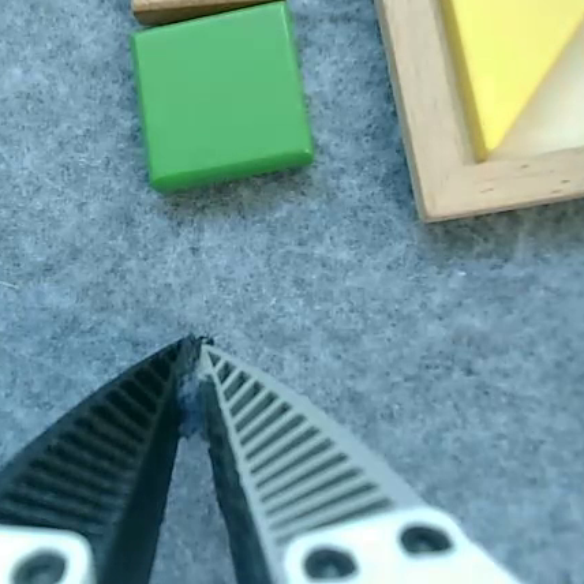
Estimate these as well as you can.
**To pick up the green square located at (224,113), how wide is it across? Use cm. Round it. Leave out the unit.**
3

